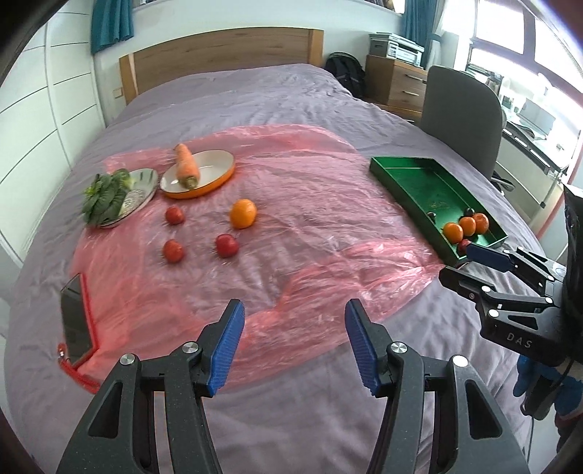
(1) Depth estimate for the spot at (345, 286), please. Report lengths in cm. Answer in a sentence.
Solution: The distance from the camera to the spot at (345, 286) is 26.2cm.
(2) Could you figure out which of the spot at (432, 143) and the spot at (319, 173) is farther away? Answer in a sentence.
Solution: For the spot at (432, 143) versus the spot at (319, 173), the deeper object is the spot at (432, 143).
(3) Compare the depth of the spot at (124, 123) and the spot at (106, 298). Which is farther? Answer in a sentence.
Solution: Between the spot at (106, 298) and the spot at (124, 123), the one that lies farther from the camera is the spot at (124, 123).
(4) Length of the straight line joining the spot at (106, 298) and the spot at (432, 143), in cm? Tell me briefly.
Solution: Straight-line distance, the spot at (106, 298) to the spot at (432, 143): 97.8cm.
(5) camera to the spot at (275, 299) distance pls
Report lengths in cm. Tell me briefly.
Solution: The depth of the spot at (275, 299) is 25.8cm.
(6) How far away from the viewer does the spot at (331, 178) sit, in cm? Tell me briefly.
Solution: The camera is separated from the spot at (331, 178) by 40.7cm.
